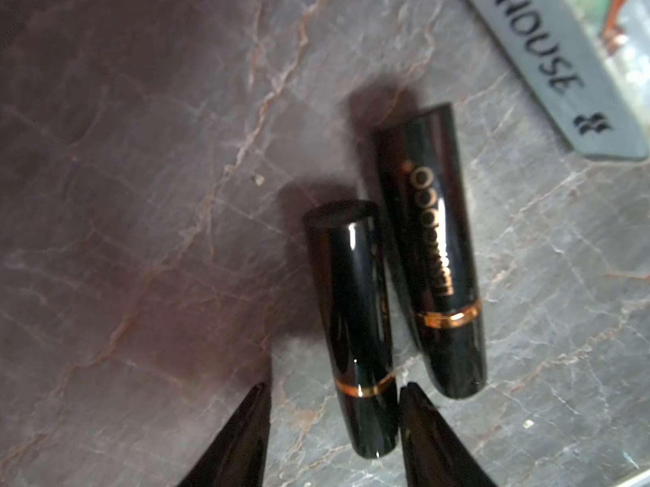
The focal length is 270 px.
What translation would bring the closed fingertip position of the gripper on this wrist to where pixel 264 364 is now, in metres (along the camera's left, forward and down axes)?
(0.025, 0.002, -0.010)

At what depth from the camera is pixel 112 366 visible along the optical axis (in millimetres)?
94

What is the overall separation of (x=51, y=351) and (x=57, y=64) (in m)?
0.080

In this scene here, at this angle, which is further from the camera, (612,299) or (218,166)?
(612,299)

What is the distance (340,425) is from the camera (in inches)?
4.36

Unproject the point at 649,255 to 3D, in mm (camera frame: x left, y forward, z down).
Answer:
(-114, 92, 4)

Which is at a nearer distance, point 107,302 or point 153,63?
point 153,63

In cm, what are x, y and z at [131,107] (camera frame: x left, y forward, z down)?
(4.7, 6.8, -3.1)

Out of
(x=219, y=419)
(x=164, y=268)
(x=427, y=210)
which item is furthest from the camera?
(x=219, y=419)

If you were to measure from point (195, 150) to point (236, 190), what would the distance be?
0.044 ft

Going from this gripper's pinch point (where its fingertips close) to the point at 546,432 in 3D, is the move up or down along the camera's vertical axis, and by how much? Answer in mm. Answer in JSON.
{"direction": "down", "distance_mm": 31}

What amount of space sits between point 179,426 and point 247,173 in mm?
94

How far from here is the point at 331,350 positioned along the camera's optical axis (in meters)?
0.079

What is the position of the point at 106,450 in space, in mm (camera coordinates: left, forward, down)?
(83, 107, 73)

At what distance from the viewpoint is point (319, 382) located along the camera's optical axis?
102mm

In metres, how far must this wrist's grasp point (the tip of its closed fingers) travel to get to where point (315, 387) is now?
0.010

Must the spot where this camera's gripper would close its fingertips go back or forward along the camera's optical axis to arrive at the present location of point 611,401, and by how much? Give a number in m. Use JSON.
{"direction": "forward", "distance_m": 0.021}

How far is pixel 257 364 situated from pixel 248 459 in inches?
1.07

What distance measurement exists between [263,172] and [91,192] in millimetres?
45

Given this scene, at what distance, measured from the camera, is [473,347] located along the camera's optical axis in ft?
0.252

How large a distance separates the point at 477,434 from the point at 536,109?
0.401ft

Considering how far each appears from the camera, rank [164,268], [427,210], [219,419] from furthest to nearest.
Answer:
[219,419] > [164,268] > [427,210]

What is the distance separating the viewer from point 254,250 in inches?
3.25

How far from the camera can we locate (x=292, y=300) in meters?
0.089

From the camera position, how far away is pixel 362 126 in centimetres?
7.2

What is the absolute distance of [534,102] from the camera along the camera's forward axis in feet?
0.237
